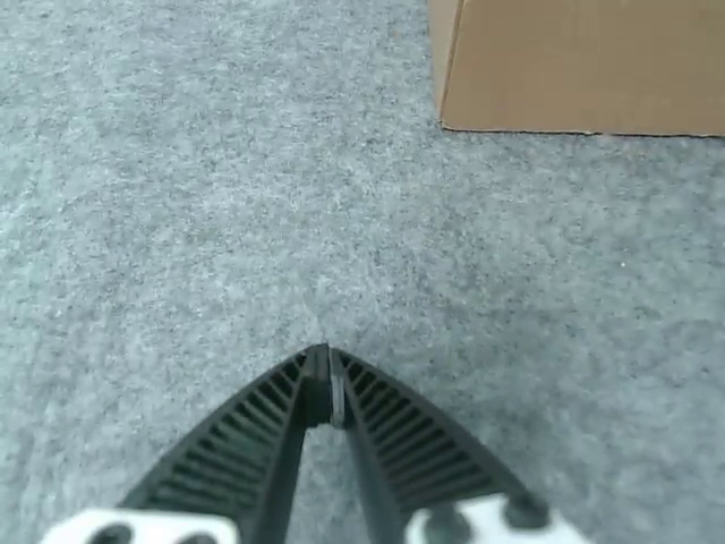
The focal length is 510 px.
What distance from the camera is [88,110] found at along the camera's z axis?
244 mm

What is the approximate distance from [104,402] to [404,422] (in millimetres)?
118

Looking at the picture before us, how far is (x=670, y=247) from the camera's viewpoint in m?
0.204

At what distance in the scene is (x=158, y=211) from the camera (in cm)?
21.3

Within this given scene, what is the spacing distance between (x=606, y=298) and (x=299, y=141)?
145 mm

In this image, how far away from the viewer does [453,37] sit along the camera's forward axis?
19.9 cm

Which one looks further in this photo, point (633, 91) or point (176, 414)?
point (633, 91)

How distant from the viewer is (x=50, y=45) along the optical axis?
270 mm

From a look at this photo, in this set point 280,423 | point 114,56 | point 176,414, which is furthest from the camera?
point 114,56

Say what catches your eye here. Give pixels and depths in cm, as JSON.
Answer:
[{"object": "grey carpet", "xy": [228, 170], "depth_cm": 22.5}]

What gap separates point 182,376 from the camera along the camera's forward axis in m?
0.177

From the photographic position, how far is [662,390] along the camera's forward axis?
0.175m

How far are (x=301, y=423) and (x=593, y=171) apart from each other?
0.177 m

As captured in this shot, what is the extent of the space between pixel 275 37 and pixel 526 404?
22.1 centimetres

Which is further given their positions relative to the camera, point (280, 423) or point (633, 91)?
point (633, 91)

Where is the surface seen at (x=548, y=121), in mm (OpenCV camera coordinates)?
(84, -67, 230)

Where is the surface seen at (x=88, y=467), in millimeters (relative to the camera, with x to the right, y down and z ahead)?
(-86, 61, 162)

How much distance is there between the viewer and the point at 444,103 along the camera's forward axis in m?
0.224
